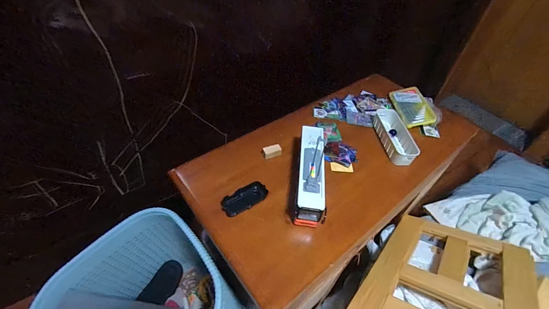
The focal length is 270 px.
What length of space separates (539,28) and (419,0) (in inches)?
42.46

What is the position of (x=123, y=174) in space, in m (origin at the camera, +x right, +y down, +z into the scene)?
(-0.514, 0.068, 0.921)

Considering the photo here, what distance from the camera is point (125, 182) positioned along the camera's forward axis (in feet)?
3.10

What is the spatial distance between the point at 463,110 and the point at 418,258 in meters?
1.50

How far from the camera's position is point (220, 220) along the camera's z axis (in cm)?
62.4

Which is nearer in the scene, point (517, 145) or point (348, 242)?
point (348, 242)

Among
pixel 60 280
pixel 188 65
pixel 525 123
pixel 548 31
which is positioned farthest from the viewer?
pixel 525 123

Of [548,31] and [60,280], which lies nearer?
[60,280]

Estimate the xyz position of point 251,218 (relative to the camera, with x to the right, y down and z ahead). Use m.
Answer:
(-0.054, 0.150, 0.639)

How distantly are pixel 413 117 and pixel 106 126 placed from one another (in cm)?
96.1

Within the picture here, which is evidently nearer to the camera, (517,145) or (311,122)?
(311,122)

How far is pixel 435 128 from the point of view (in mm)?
883

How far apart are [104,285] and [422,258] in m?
0.96

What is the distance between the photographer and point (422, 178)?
0.76 metres

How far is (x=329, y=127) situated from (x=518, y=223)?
0.73m

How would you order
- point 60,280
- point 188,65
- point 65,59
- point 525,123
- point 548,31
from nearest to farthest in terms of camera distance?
point 65,59 < point 60,280 < point 188,65 < point 548,31 < point 525,123

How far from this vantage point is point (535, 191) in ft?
3.48

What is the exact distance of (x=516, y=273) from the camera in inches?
30.21

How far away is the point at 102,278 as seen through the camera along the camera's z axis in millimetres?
758

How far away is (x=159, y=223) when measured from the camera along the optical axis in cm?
80.2

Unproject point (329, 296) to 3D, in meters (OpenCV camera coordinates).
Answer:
(0.171, 0.443, 0.849)

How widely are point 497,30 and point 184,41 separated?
203.4cm

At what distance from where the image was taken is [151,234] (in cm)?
80.4
